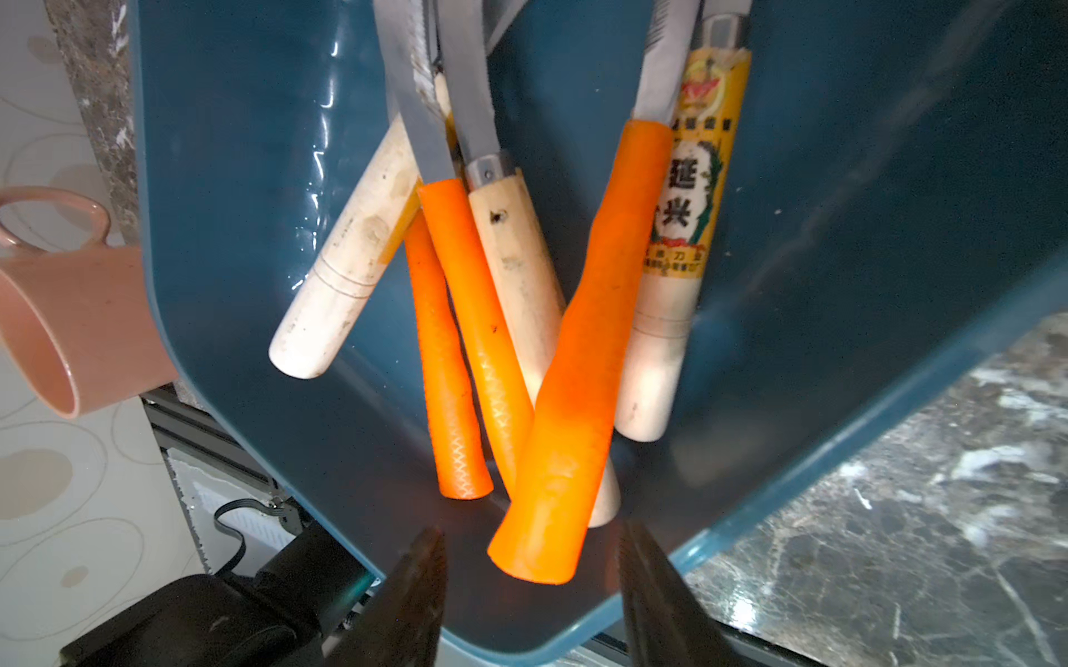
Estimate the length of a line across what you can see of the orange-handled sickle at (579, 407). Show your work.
Actual span ≈ 14.3 cm
Endpoints: (525, 579), (669, 129)
Span in the image = √((669 - 525)² + (579 - 129)²) = 472 px
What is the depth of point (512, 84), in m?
0.148
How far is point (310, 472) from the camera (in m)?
0.190
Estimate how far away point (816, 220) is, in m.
0.125
